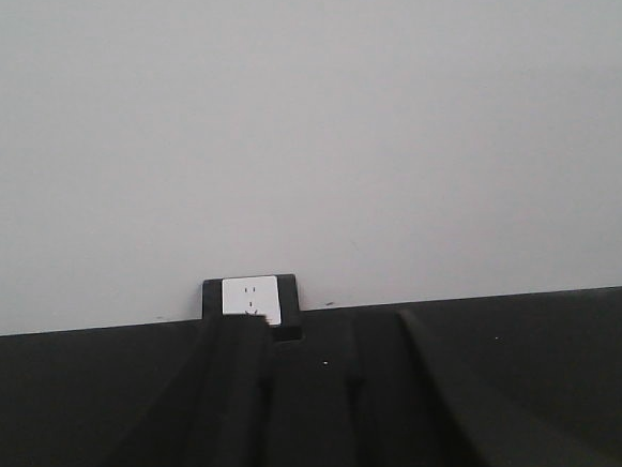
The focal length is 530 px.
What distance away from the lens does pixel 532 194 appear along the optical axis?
857 millimetres

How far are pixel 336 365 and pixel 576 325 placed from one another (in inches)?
14.88

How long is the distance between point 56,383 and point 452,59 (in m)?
0.706

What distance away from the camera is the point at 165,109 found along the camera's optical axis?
2.426 feet

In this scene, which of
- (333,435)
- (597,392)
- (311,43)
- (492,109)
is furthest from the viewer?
(492,109)

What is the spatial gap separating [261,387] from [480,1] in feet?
2.573

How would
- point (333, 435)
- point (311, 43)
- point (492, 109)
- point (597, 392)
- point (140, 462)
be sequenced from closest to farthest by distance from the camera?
point (140, 462), point (333, 435), point (597, 392), point (311, 43), point (492, 109)

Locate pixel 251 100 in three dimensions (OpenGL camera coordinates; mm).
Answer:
(-86, 192, -751)

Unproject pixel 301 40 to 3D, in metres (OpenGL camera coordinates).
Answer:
(-0.014, 0.272, -0.732)

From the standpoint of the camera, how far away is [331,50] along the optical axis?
0.742m

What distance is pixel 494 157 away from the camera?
0.827 m

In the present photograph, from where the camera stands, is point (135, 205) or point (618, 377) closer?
point (618, 377)

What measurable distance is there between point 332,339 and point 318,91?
0.364 metres

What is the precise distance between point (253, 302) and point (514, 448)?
73.9cm

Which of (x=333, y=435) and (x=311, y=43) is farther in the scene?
(x=311, y=43)

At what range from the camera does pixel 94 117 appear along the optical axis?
731 millimetres

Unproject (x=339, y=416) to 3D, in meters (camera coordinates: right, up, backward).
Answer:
(0.033, -0.212, -0.630)

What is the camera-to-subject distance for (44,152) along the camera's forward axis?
0.739 m

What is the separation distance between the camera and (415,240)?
33.83 inches

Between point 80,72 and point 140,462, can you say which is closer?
point 140,462

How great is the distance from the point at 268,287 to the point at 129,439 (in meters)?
0.742

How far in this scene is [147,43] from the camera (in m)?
0.708

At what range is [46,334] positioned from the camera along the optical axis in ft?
2.708
